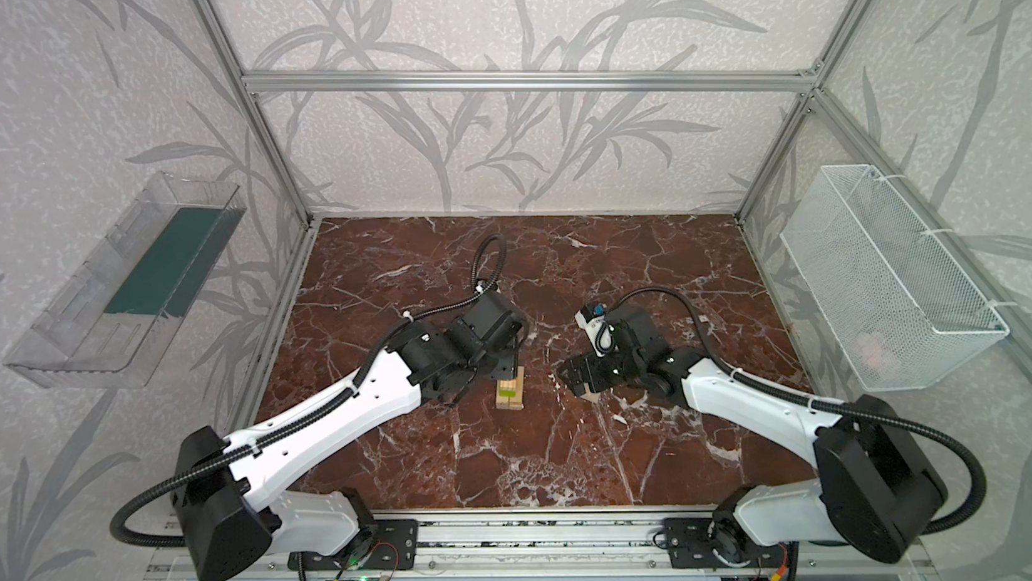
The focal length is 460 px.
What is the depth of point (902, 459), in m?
0.443
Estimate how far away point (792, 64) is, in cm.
96.3
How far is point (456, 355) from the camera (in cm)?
51.9
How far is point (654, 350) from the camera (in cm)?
69.0
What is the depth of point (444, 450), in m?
0.856
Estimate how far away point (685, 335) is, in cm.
101.0
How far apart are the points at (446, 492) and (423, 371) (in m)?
0.432
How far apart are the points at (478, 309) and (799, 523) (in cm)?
45.6
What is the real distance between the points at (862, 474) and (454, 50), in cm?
91.5
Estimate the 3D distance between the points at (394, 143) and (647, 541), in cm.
96.6
